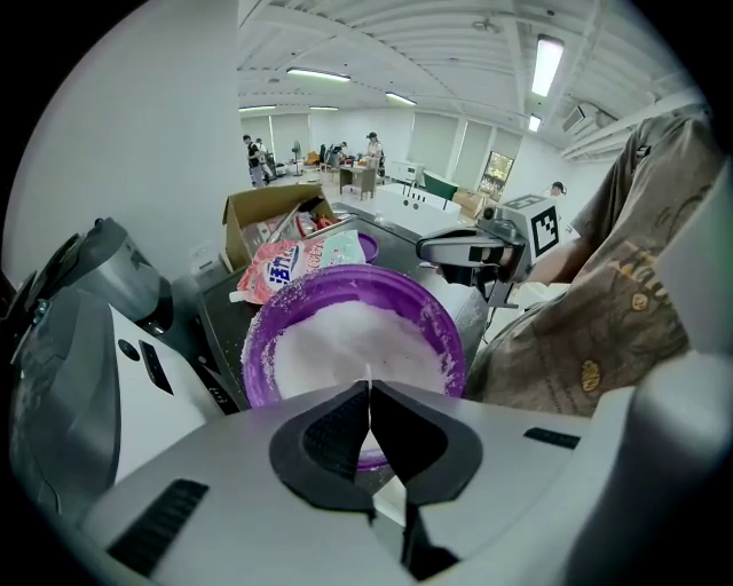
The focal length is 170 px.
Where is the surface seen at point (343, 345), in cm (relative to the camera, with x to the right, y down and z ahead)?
(-2.4, 5.4, 18.9)

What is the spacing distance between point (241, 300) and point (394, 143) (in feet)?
19.774

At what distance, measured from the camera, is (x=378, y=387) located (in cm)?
9.6

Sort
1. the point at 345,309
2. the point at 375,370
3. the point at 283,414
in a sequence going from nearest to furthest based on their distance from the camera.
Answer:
the point at 283,414 < the point at 375,370 < the point at 345,309

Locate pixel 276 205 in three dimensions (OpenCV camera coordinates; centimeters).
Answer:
(-45.8, -48.2, 78.5)

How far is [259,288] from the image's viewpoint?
315mm

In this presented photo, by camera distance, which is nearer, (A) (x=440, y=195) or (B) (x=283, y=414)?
(B) (x=283, y=414)

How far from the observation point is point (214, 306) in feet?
1.029

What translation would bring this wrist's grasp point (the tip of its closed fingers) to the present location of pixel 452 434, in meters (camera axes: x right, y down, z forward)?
(0.025, -0.002, -0.060)

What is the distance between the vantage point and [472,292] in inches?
15.75

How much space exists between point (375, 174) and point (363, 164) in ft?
1.349

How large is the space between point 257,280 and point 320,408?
0.334 m

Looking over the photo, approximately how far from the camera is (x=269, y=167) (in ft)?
12.410

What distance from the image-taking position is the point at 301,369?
159mm

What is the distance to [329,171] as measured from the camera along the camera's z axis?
4.197m

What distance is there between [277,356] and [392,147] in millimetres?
6130

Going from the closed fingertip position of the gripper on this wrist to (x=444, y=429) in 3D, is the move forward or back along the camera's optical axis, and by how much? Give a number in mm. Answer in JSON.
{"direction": "back", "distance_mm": 56}

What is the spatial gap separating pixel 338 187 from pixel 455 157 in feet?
10.496

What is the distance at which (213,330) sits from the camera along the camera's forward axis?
27.7 cm

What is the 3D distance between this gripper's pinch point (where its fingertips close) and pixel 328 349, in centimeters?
8.7

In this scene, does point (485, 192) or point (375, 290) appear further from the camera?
point (485, 192)

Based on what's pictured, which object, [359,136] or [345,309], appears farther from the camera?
[359,136]

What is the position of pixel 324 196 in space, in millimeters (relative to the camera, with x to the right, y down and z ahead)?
(-232, -593, 915)

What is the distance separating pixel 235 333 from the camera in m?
0.279

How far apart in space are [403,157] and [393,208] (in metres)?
3.063

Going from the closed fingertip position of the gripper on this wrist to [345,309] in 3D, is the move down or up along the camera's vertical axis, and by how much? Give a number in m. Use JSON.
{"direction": "up", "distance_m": 0.039}

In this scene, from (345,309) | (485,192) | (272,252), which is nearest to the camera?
(345,309)
